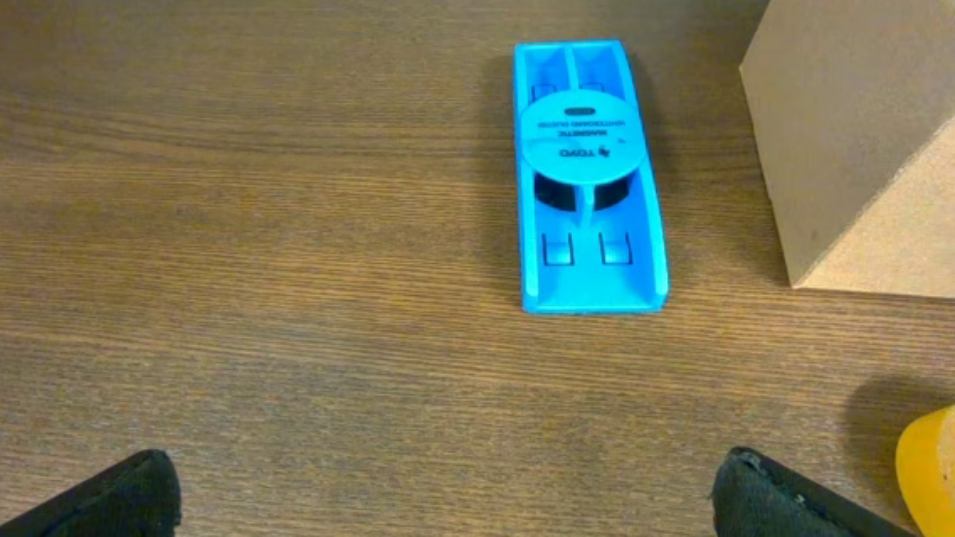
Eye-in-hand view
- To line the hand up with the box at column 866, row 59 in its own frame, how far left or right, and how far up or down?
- To center the box at column 866, row 59 on the tool axis, the gripper moves 0.132 m to the right and 0.060 m up.
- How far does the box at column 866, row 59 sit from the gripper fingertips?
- The fingertips are 0.186 m from the box at column 866, row 59.
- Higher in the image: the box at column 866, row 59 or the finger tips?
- In the image, the box at column 866, row 59 appears higher than the finger tips.
